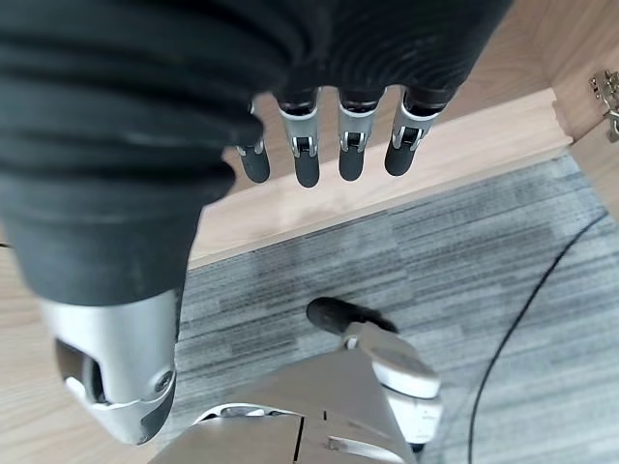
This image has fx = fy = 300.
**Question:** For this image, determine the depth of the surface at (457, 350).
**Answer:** Roughly 581 mm

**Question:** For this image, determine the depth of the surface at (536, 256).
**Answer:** Roughly 577 mm

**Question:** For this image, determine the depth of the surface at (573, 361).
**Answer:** Roughly 545 mm

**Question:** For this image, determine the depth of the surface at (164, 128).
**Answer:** Roughly 52 mm

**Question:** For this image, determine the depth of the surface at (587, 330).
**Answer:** Roughly 547 mm

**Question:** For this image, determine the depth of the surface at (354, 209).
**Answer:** Roughly 590 mm

